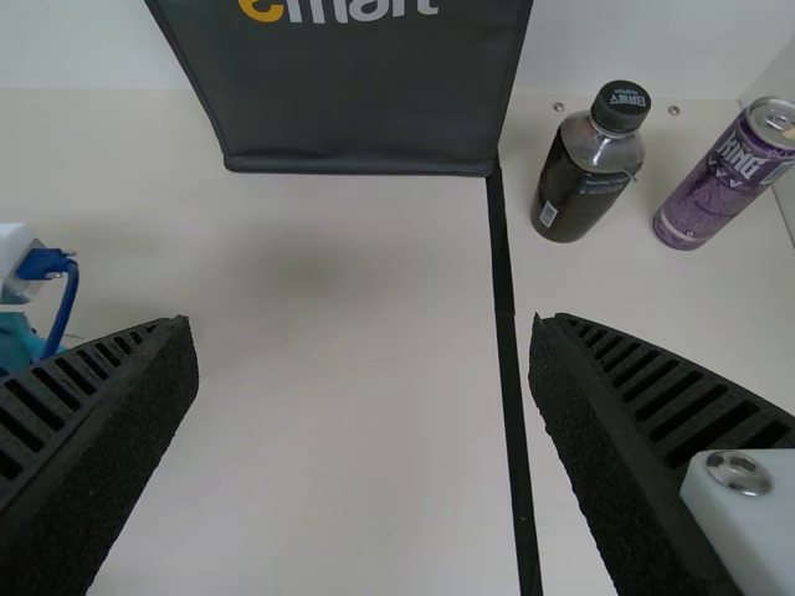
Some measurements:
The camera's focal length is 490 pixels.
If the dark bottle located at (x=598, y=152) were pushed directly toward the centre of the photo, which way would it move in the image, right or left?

left

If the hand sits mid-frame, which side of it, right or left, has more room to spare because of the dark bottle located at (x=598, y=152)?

left

